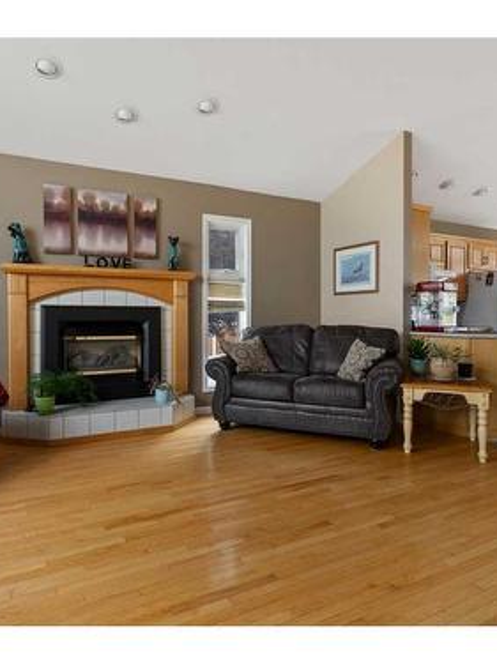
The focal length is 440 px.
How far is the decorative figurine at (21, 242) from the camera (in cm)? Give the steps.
Endpoints: (16, 221), (22, 263)
True size ≈ 36.8 cm
Size in the image = √((22 - 16)² + (263 - 221)²) = 42 px
Distance = focal length × true size / size in the image = 440 × 36.8 / 42 = 385.5 cm
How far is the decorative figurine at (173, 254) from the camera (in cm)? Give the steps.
Endpoints: (173, 235), (173, 270)
True size ≈ 36.1 cm
Size in the image = 270 - 235 = 35 px
Distance = focal length × true size / size in the image = 440 × 36.1 / 35 = 453.8 cm
